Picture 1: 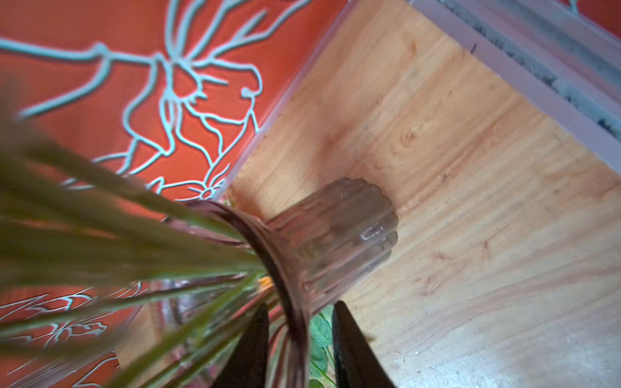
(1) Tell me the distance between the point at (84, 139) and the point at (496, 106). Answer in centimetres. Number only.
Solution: 39.8
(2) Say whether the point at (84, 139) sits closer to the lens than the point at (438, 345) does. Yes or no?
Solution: yes
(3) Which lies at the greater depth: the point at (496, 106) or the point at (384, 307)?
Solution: point at (384, 307)
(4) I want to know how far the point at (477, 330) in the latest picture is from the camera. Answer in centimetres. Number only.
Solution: 23.1
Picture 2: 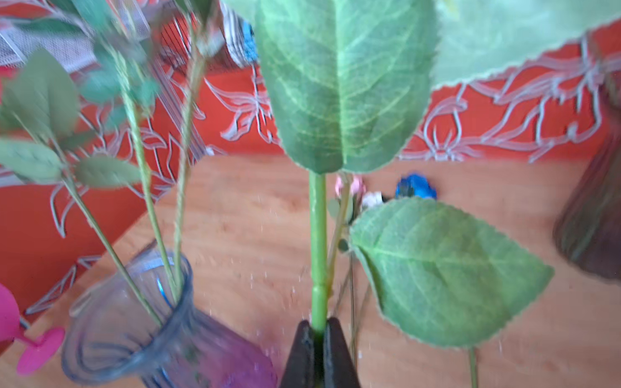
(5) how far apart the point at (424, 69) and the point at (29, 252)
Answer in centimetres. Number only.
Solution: 84.9
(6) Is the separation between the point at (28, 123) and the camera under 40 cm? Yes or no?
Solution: yes
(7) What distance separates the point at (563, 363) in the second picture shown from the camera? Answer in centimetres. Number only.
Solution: 30.3
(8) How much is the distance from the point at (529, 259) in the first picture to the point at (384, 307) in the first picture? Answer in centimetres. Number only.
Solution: 14.6
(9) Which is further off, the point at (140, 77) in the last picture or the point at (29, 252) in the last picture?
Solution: point at (29, 252) in the last picture
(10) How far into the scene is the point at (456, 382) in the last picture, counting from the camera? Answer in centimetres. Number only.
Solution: 32.1
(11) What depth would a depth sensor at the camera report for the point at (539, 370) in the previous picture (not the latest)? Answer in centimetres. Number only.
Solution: 21.1
